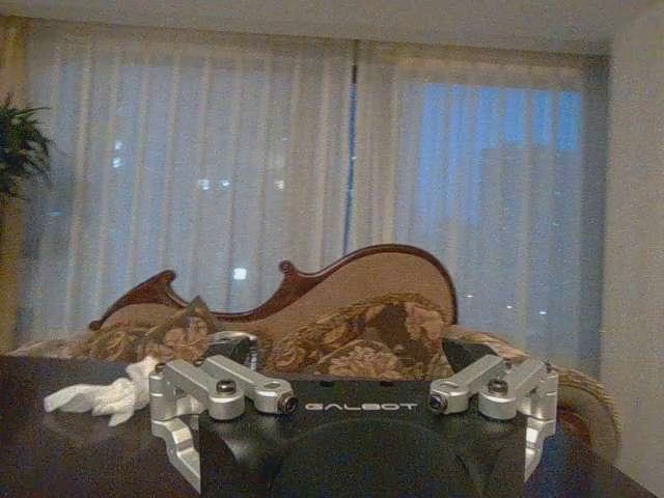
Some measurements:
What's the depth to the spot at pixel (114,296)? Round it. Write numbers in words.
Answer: eight feet
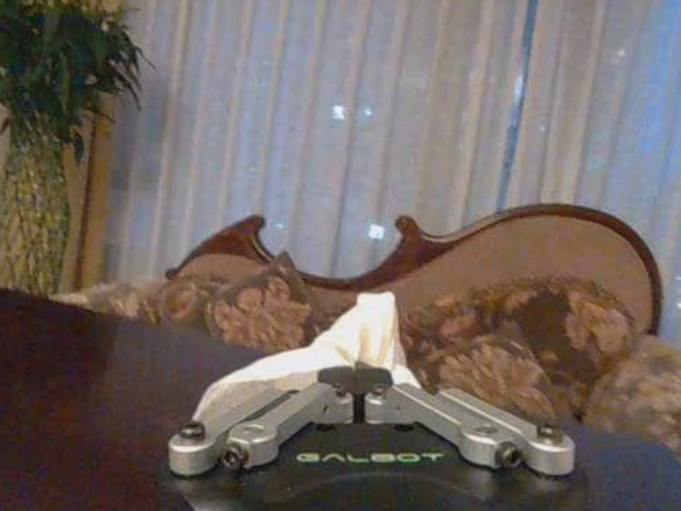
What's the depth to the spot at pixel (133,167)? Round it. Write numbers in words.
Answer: nine feet
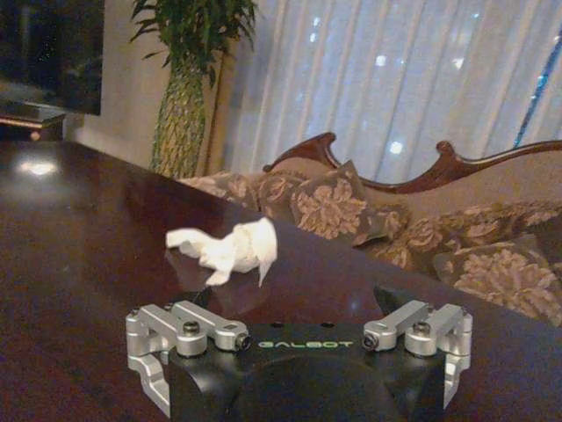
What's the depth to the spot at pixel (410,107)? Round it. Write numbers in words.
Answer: seven feet
